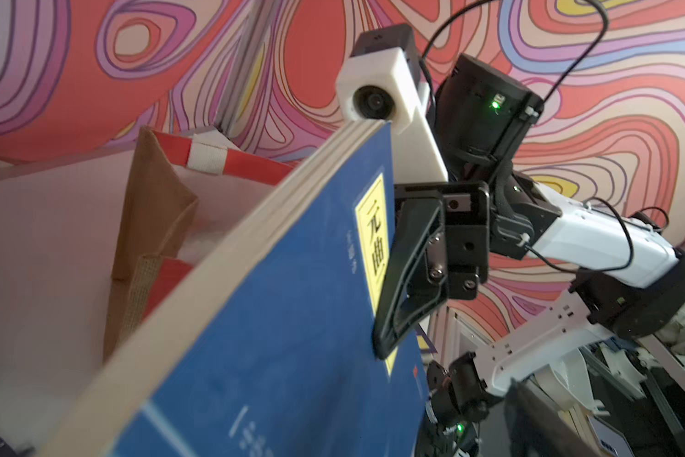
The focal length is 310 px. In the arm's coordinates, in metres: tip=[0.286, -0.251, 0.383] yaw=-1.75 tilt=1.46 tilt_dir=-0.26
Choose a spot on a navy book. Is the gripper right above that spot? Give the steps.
Navy book: at (246, 406)
Spot straight below the gripper: (344, 426)
Error right in the picture ~ -0.040 m
Error up in the picture ~ -0.017 m, after correcting for the viewing angle (in raw pixels, the point is above the landing spot)
Picture right, in the arm's axes = (cos(yaw), sin(yaw)) = (cos(-1.75), sin(-1.75)) = (-0.178, -0.984)
Picture up, in the arm's axes = (-sin(yaw), cos(yaw)) = (0.984, -0.178)
Move = error right * picture right + error up * picture up = -0.040 * (-0.178, -0.984) + (-0.017) * (0.984, -0.178) = (-0.010, 0.042) m
Target = tip + move = (0.286, -0.251) + (-0.010, 0.042) = (0.276, -0.209) m
Length of the move = sqrt((-0.010)**2 + 0.042**2) = 0.043 m
Lined up (within 0.02 m)? 0.043 >= 0.02, so no
